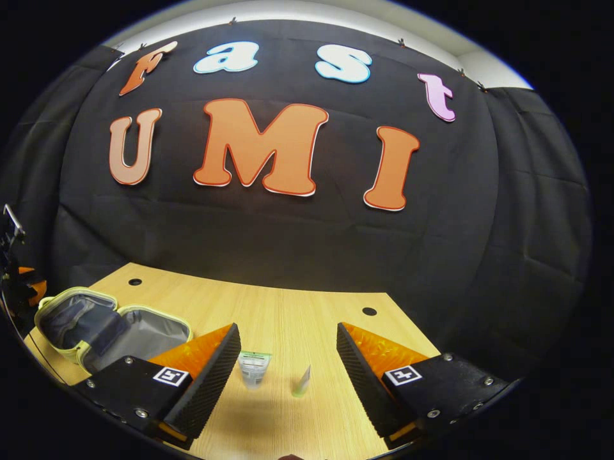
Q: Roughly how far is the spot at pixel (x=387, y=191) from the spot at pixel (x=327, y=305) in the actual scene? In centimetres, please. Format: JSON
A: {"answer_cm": 45}
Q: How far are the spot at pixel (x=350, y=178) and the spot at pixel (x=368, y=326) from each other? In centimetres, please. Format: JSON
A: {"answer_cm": 50}
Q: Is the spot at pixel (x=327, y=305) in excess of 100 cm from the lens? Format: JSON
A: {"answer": false}
